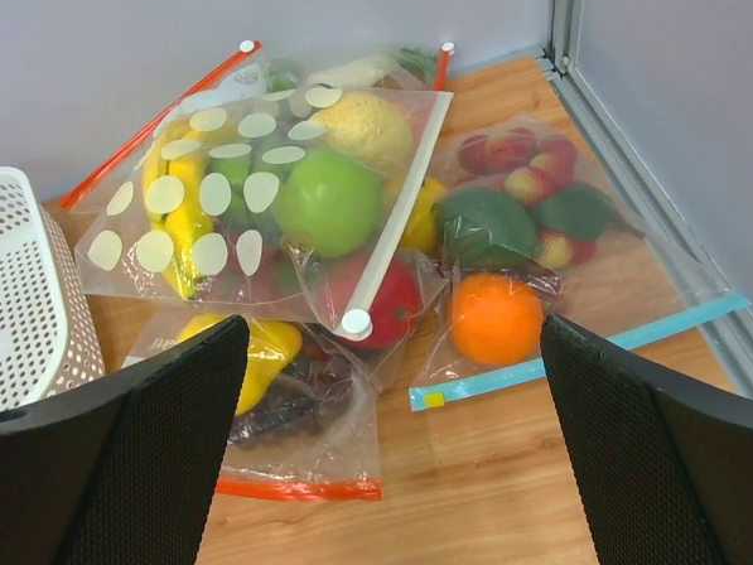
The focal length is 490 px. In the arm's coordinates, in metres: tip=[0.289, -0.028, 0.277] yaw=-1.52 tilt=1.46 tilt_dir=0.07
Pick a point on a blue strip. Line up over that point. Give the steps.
Blue strip: at (657, 331)
Spot straight below the gripper: (466, 480)
Error right in the picture ≈ 0.155 m
Error up in the picture ≈ 0.095 m
Picture right, in the arm's axes = (cos(yaw), sin(yaw)) = (cos(-1.52), sin(-1.52)) = (0.051, -0.999)
Picture up, in the arm's axes = (-sin(yaw), cos(yaw)) = (0.999, 0.051)
Move = error right * picture right + error up * picture up = 0.155 * (0.051, -0.999) + 0.095 * (0.999, 0.051) = (0.103, -0.150) m
Goal = tip + move = (0.289, -0.028) + (0.103, -0.150) = (0.392, -0.178) m
Distance to move = sqrt(0.103^2 + (-0.150)^2) = 0.182 m
Lined up already (within 0.02 m)? 0.182 >= 0.02, so no
